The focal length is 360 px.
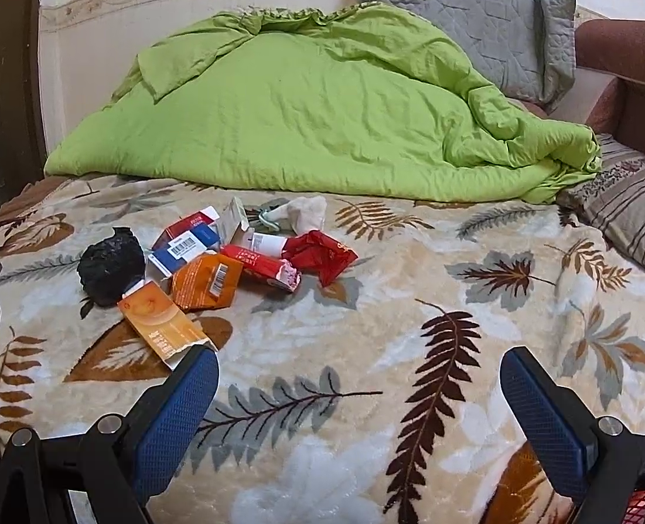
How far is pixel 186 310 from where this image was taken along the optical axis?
358 millimetres

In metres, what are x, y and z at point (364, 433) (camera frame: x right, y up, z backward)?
(0.028, -0.125, -0.240)

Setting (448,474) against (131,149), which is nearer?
(448,474)

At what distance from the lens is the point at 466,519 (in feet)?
0.600

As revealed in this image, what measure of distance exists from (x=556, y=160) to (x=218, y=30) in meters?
0.848

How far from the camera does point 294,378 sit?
0.284m

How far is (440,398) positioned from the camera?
0.859ft

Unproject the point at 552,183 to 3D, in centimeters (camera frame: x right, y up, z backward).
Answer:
(47.2, 16.1, -62.3)

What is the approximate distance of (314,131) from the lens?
27.44 inches

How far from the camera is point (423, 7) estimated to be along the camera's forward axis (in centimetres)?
73.3

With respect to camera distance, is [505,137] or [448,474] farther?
[505,137]

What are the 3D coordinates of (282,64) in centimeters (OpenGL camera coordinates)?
(-10.2, 44.8, -73.2)

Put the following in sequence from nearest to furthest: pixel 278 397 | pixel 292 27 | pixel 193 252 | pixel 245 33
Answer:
pixel 278 397, pixel 193 252, pixel 245 33, pixel 292 27

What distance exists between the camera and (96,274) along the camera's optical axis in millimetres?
321

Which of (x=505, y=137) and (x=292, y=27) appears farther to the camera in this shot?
(x=292, y=27)

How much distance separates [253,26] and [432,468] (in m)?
0.910

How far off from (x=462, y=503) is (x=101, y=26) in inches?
56.81

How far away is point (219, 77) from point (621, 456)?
836 mm

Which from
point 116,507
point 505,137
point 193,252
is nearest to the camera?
point 116,507

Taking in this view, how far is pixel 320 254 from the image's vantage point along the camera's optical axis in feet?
1.331

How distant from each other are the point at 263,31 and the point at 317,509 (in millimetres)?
944

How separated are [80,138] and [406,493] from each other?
91.2 cm

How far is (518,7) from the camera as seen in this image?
2.327 feet
